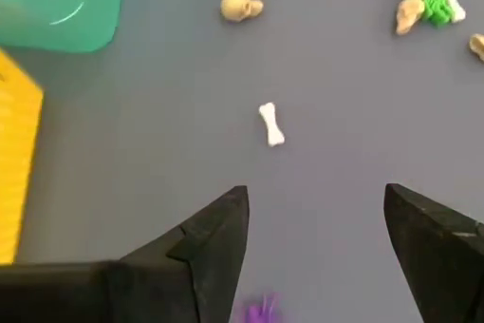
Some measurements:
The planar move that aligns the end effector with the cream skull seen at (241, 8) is 36 millimeters to the left and 71 millimeters up.
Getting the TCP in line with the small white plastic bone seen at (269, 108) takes 20 millimeters to the left and 14 millimeters up.
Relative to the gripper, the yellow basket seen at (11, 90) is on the left.
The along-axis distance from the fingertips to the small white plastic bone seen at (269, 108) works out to 88 millimeters.
